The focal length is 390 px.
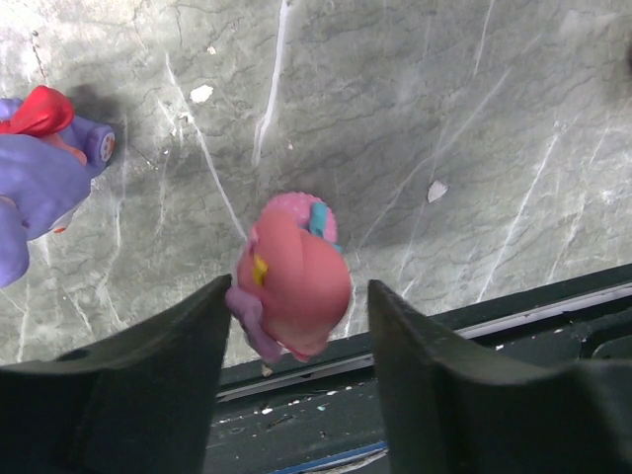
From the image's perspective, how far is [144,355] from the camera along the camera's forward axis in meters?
0.08

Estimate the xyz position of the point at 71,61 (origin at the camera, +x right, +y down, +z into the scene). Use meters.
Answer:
(-0.082, -0.060, 0.129)

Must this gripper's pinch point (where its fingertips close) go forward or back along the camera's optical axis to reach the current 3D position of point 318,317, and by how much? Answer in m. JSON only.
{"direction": "back", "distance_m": 0.024}

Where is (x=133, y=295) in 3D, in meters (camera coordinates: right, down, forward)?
(-0.083, 0.026, 0.176)

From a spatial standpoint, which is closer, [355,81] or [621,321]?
[355,81]

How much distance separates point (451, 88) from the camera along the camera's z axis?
153 mm

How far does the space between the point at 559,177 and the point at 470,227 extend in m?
0.05

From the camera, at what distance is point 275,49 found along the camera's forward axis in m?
0.14

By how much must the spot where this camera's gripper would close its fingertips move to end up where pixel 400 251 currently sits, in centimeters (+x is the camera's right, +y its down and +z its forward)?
(4.7, -1.2, 3.7)

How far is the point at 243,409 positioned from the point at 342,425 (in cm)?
6.3

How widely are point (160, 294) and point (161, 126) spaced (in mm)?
77

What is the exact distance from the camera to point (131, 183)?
0.497ft

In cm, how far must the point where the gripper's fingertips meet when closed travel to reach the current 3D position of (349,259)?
4.2

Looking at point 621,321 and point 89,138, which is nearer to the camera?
point 89,138

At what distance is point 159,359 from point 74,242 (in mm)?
106

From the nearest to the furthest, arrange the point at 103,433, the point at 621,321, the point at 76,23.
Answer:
1. the point at 103,433
2. the point at 76,23
3. the point at 621,321

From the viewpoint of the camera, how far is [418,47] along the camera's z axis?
0.14 meters

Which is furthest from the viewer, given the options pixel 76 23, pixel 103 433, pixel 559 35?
pixel 559 35

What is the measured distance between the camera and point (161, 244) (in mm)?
166

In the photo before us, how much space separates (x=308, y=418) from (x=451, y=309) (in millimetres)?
107

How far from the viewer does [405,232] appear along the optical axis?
182 mm

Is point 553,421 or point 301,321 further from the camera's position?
point 301,321

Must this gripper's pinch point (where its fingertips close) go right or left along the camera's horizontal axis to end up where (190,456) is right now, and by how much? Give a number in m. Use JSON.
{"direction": "left", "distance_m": 0.027}

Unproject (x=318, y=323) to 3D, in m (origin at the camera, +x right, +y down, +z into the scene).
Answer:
(0.001, 0.028, 0.127)

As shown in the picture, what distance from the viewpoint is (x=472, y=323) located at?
0.22 m

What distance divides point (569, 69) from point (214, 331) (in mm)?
172

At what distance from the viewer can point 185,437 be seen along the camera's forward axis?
9.8cm
